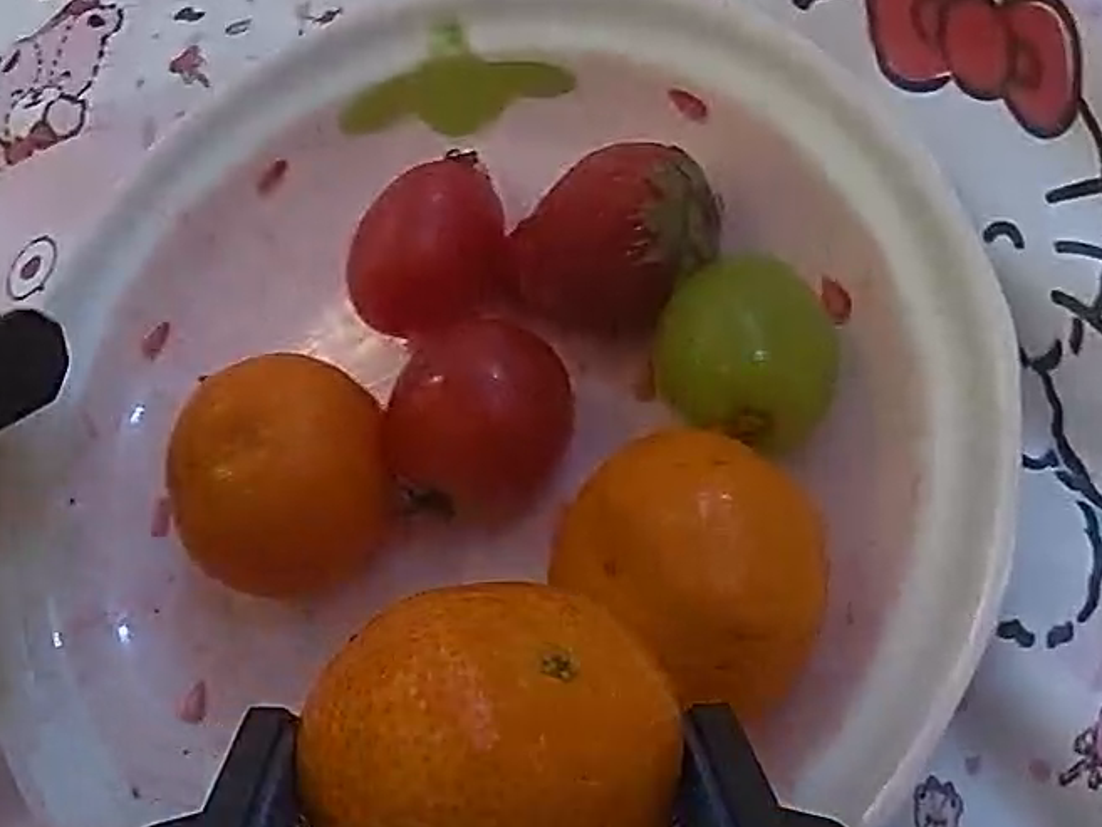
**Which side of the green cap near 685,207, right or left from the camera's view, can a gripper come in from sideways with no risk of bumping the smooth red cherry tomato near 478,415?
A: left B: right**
B: right

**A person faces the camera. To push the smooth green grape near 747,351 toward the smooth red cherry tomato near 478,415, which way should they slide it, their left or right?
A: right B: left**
A: right

